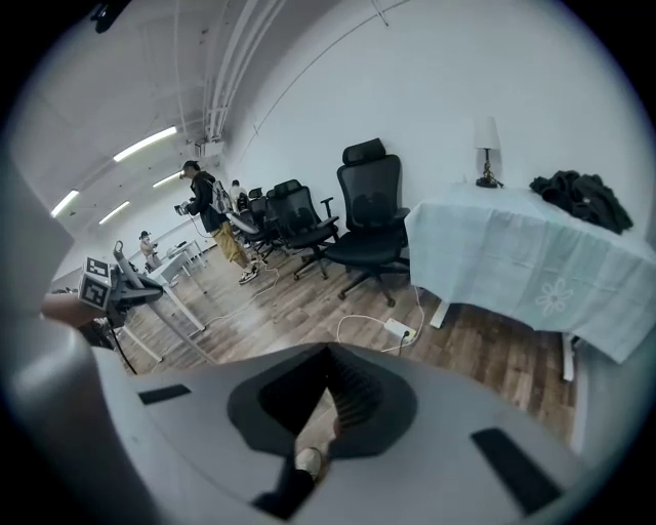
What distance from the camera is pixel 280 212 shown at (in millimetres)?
1794

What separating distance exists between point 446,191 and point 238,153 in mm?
4019

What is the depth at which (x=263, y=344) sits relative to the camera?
109.4 centimetres

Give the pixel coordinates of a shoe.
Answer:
[304, 457]

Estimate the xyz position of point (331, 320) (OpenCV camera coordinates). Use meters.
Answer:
(0.025, 0.419, 1.141)

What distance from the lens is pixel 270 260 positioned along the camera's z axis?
2465 millimetres

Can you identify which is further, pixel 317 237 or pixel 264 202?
pixel 264 202

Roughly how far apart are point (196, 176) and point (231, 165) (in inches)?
114.24

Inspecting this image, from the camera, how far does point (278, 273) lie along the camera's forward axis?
2028 millimetres

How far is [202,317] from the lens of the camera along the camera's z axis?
1583mm

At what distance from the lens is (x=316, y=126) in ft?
4.003

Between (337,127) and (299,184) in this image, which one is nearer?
(337,127)

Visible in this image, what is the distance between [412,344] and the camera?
80.3cm

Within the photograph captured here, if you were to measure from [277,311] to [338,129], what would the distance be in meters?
1.757

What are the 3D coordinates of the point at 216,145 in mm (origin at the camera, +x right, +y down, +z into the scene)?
(-2918, -3161, 2887)

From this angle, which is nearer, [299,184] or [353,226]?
[353,226]

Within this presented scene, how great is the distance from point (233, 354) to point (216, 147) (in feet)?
16.064

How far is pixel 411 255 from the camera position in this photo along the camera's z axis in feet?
2.162
